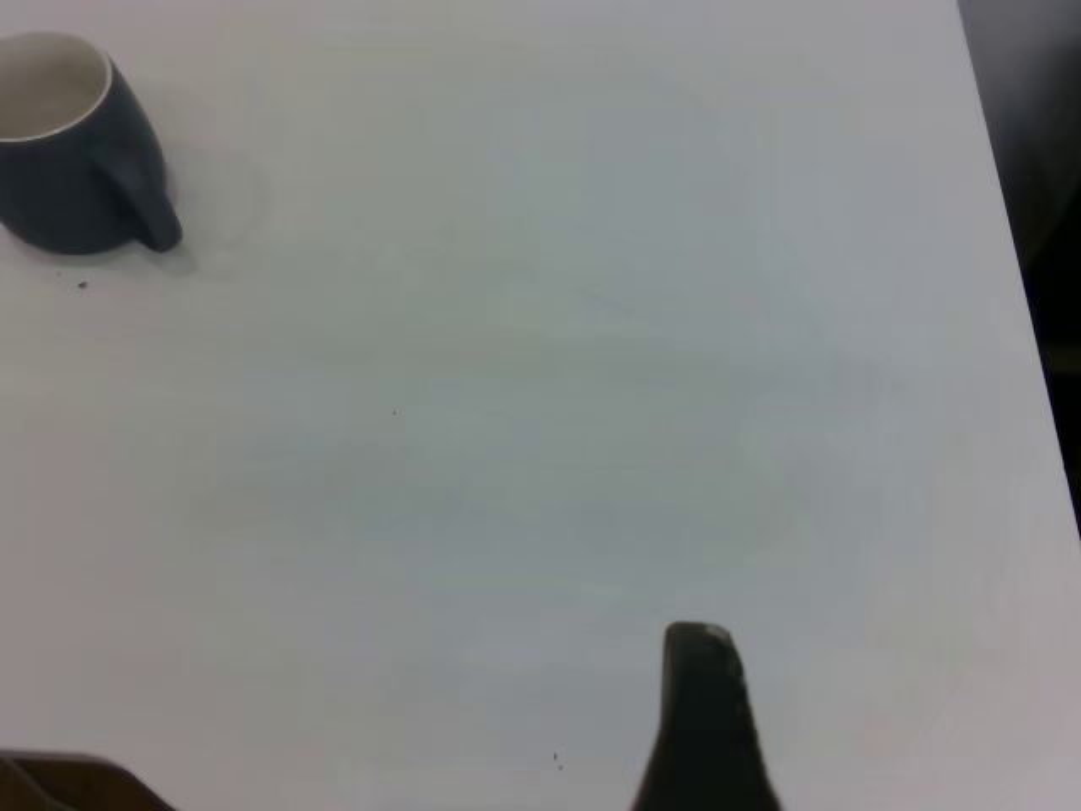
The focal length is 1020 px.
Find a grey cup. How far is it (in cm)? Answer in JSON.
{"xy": [78, 142], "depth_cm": 49.2}
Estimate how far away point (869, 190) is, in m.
0.601
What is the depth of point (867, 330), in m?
0.555
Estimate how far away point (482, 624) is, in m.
0.473
